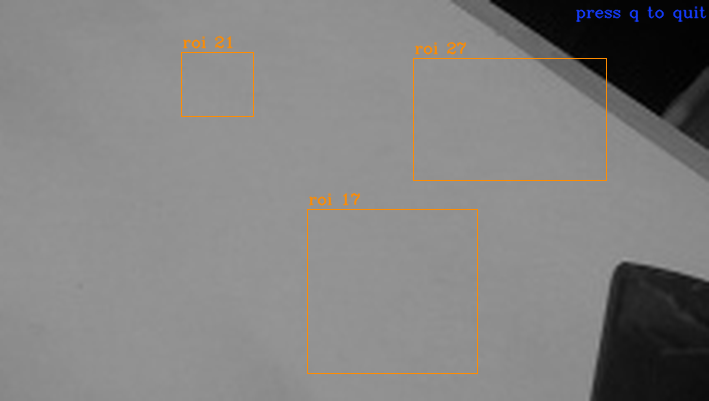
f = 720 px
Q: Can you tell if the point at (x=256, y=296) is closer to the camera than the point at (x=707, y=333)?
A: no
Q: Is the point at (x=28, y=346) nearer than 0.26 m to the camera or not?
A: yes
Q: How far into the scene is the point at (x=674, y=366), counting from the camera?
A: By my estimate, the point at (x=674, y=366) is 0.085 m from the camera.
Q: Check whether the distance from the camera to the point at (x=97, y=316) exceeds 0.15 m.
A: yes
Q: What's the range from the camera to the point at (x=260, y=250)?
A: The distance between the lens and the point at (x=260, y=250) is 0.241 m.
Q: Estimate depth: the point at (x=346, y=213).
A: The point at (x=346, y=213) is at a depth of 0.274 m.
